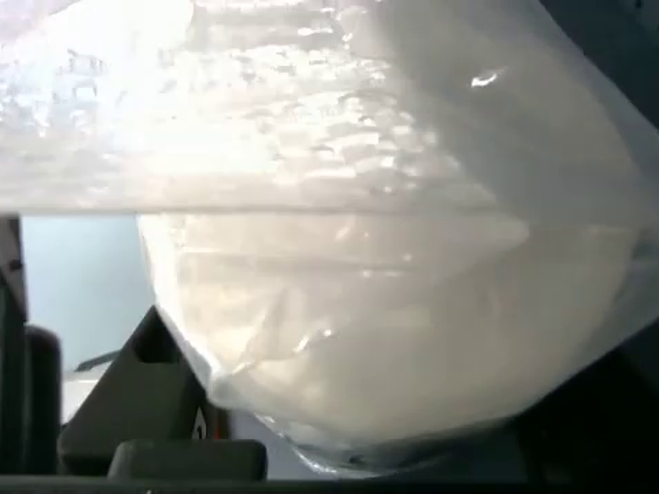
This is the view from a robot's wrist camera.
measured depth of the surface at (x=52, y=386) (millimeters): 372
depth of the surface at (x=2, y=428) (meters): 0.312
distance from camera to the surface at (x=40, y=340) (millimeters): 378
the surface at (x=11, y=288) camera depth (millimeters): 370
